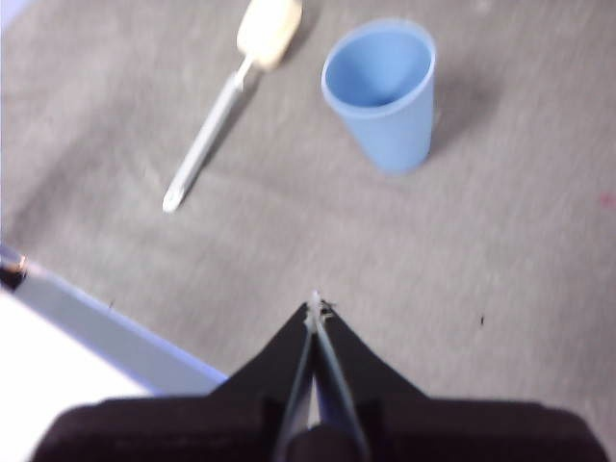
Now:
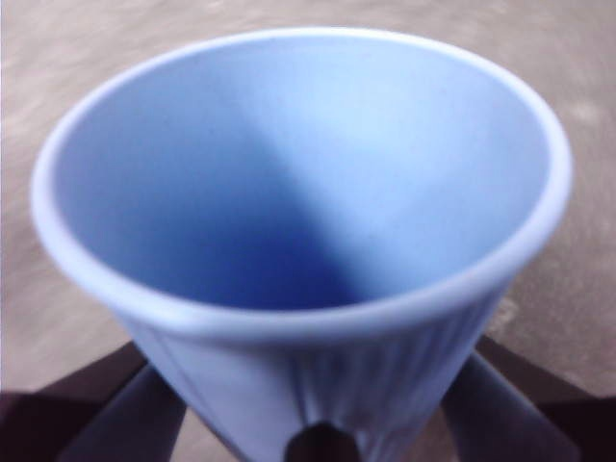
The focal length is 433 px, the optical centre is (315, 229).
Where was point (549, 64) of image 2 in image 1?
out of view
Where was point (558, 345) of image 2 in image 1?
[458, 124]
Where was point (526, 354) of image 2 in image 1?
on the gripper
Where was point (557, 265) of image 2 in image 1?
[461, 88]
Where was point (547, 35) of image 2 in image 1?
out of view
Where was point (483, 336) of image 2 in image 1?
on the gripper
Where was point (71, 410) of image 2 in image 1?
on the gripper
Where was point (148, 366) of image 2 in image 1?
on the gripper
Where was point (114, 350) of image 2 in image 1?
on the gripper
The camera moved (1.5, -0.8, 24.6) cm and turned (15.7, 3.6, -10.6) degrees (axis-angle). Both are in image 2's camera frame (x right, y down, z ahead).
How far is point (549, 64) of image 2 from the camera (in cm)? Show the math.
In image 1: out of view, so can't triangulate
Estimated depth ≈ 29.3 cm
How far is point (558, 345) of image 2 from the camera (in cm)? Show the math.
In image 1: (458, 124)
Lens distortion: small
Without the rotation = (458, 124) rotated by (-15.7, -3.6, 10.6) degrees = (431, 269)
Shift in x = 431 − 558 = -127 px
Pixels from centre = 431 − 315 = 116 px
Depth = (focal length × move right − pixels from centre × move ahead) / shift = (433 × 1.5 − 116 × 24.6) / (-127) = (649.5 − 2853.6) / (-127) = -2204.1 / (-127) = 17.4 cm
